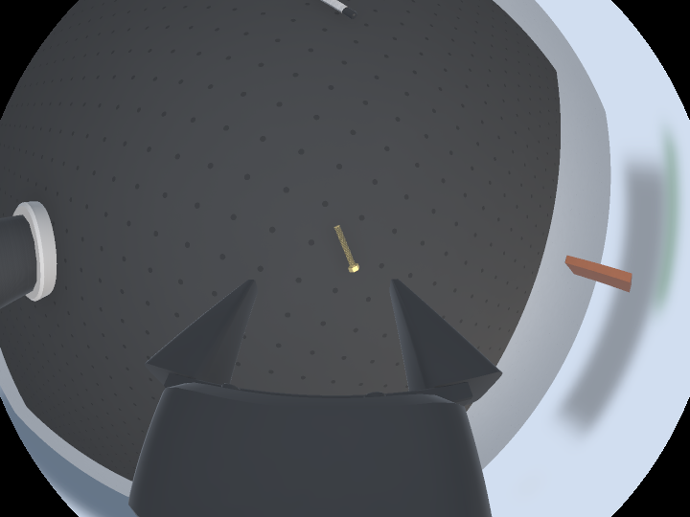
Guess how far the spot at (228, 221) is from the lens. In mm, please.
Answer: That's 126 mm.
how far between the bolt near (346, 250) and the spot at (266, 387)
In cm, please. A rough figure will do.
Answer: Looks like 12 cm.
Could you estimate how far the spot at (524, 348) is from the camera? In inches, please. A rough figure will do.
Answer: It's roughly 63 in from the lens.
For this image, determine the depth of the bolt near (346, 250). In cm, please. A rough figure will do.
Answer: 14 cm.
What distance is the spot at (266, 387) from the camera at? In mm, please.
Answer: Roughly 155 mm from the viewpoint.
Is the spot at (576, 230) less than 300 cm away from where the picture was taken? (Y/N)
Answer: Y.
